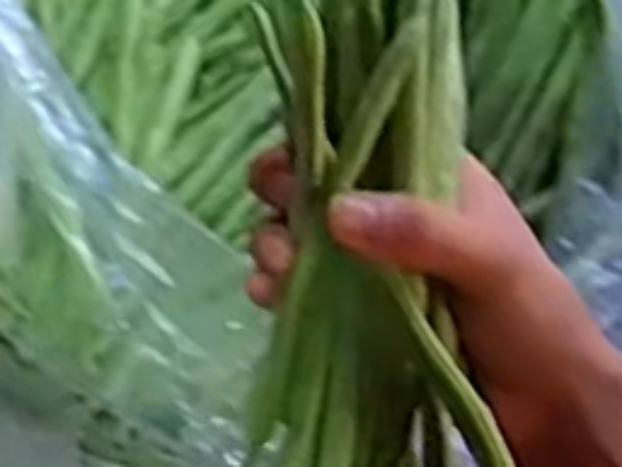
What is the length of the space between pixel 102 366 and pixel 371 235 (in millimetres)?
183

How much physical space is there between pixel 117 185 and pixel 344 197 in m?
0.136

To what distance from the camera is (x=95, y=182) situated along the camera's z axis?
53.2 cm

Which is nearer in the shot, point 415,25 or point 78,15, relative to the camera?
point 415,25

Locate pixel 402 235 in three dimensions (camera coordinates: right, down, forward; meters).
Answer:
(0.027, 0.001, 0.421)

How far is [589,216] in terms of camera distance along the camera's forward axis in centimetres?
63.9

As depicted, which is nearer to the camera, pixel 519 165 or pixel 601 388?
pixel 601 388

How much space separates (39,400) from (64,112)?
14.7 centimetres

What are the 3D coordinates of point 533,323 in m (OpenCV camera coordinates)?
(0.069, 0.028, 0.444)

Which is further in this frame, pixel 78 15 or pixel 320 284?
pixel 78 15

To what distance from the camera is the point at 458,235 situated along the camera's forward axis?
1.399 feet

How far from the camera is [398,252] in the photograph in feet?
1.388

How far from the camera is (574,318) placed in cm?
45.8

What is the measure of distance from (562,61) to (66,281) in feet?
0.863

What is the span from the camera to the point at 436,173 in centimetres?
44.8

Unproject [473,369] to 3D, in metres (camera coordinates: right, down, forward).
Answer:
(0.051, 0.043, 0.453)

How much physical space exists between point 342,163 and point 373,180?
0.037 feet

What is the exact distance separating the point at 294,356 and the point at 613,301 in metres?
0.212

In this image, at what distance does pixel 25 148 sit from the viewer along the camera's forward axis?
55.7 centimetres

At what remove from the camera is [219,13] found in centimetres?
67.3

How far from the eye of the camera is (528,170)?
2.232ft
